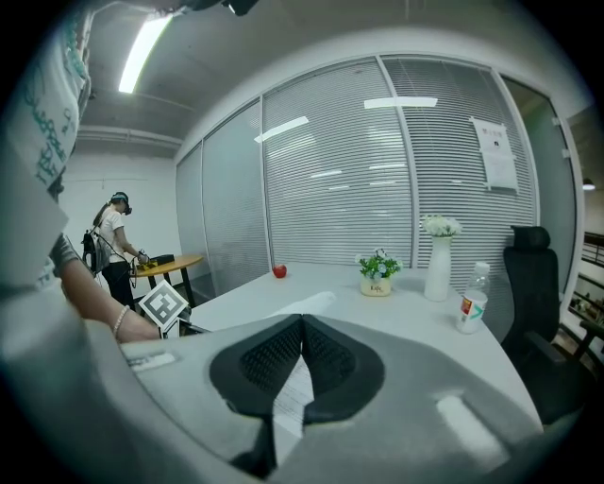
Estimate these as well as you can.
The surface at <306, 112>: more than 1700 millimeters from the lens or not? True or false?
false

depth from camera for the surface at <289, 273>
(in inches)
35.3 inches

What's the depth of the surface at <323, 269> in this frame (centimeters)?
93.6 centimeters

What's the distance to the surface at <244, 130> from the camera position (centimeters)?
121.0 centimeters

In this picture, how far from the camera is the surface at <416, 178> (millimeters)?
679 millimeters

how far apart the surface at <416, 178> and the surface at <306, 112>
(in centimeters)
97.7 centimeters

